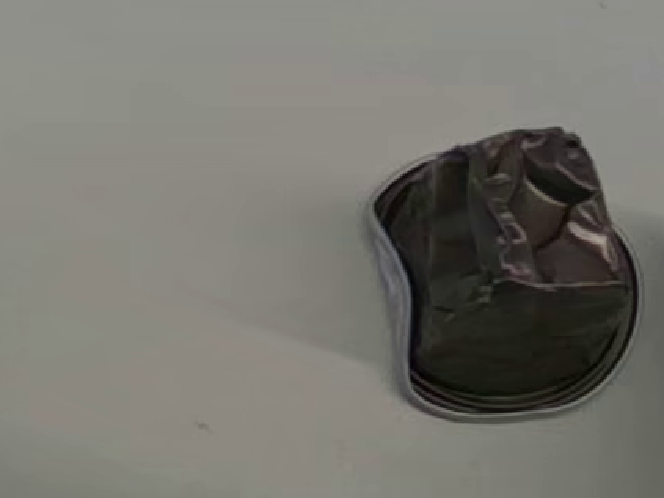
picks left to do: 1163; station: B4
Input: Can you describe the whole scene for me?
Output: A dark, glossy, crumpled object with a bent silvery rim sits on the right side of a plain grey surface. The rest of the surface is mostly empty, with soft shadows and a few tiny specks.
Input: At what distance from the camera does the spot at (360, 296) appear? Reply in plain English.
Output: 136 mm, roughly.
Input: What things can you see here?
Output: a dark, shiny, crumpled object with a bent silvery rim
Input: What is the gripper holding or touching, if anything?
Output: nothing visible; no gripper is in view
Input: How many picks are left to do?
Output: 1163 picks
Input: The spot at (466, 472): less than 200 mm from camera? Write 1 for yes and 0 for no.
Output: 1
